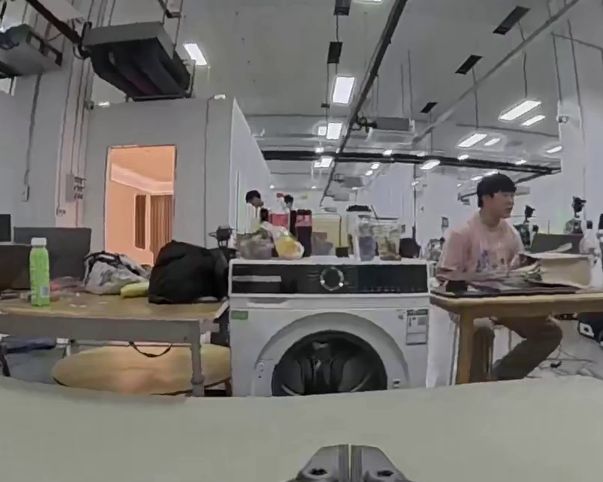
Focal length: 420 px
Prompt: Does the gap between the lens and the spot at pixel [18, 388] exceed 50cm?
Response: yes

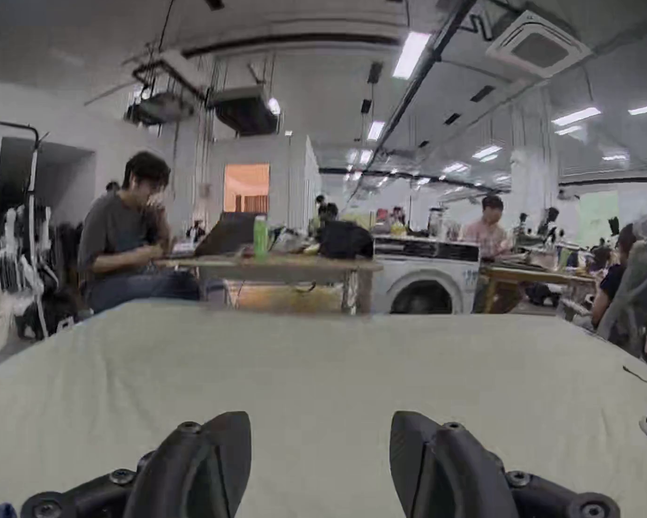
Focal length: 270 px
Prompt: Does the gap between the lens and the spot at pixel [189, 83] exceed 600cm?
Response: no

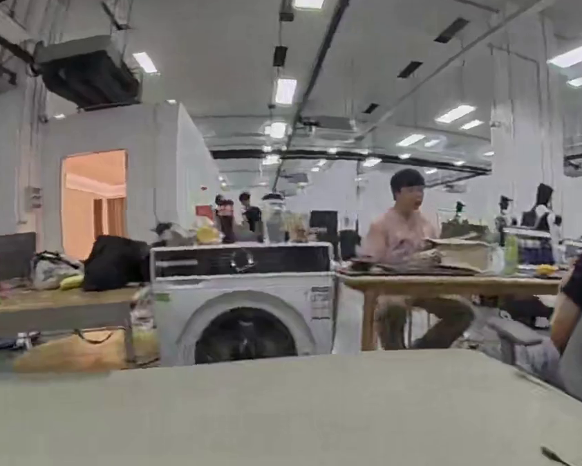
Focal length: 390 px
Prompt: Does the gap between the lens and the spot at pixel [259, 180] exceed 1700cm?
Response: no

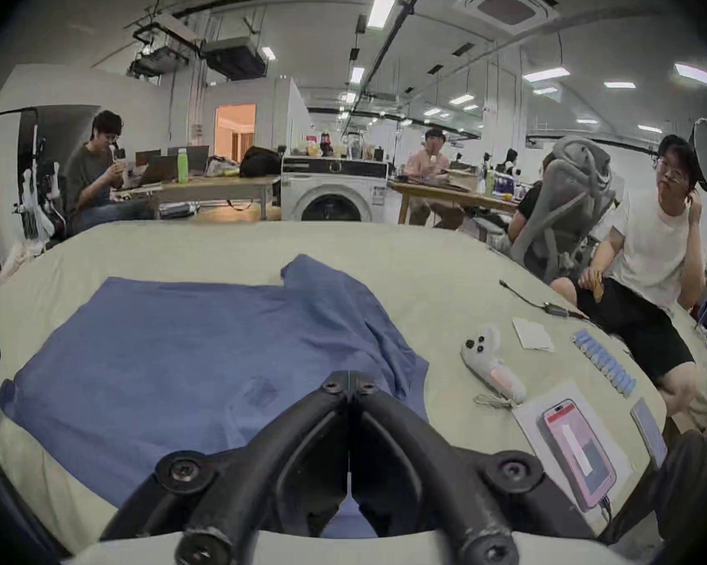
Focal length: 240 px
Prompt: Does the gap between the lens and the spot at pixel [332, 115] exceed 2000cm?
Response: no

